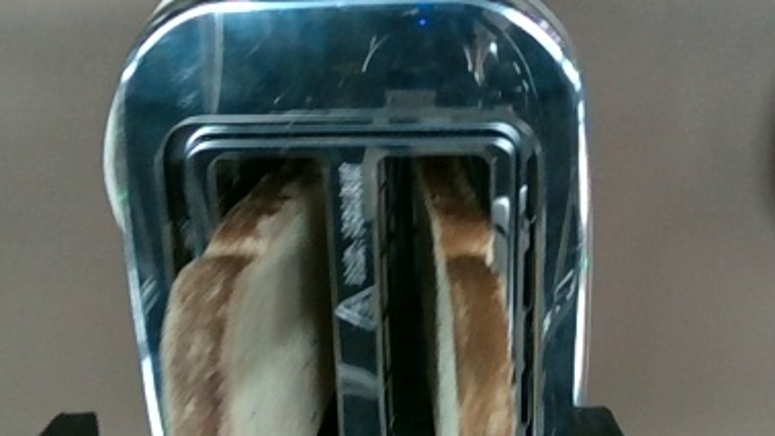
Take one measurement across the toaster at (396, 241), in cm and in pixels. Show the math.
Real size: about 15.1 cm
Opposite edges: (125, 241), (587, 241)
Size in pixels = 587 - 125 = 462 px
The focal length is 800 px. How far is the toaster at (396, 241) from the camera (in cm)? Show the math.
Distance = focal length * real size / size in pixels = 800 * 15.1 / 462 = 26.1 cm
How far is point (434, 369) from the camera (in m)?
0.28
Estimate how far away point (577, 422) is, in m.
0.14
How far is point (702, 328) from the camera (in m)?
0.46
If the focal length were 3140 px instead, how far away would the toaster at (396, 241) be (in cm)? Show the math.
Distance = focal length * real size / size in pixels = 3140 * 15.1 / 462 = 102.6 cm
